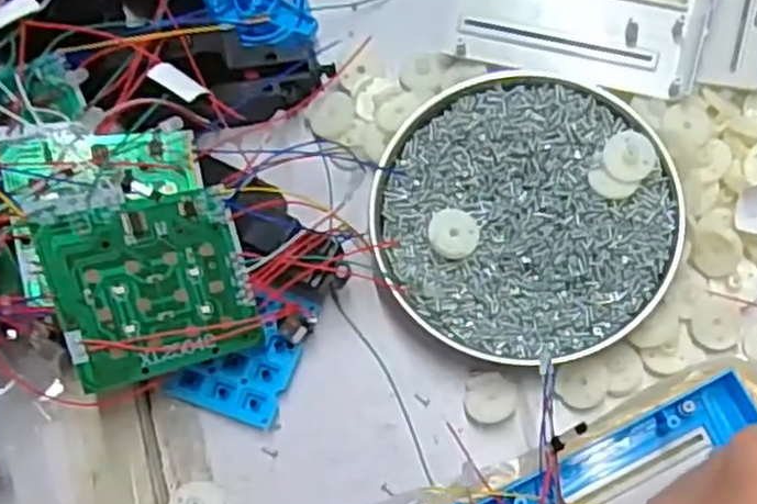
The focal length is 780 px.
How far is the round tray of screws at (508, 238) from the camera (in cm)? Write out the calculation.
Opposite edges: (367, 220), (686, 220)
Physical size ≈ 14.5 cm
Size in pixels = 686 - 367 = 319 px
Depth = focal length · physical size / size in pixels = 780 · 14.5 / 319 = 35.5 cm
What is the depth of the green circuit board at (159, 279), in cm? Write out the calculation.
Opposite edges: (54, 309), (241, 252)
Physical size ≈ 7.8 cm
Size in pixels = √((241 - 54)² + (309 - 252)²) = 195 px
Depth = focal length · physical size / size in pixels = 780 · 7.8 / 195 = 31.2 cm
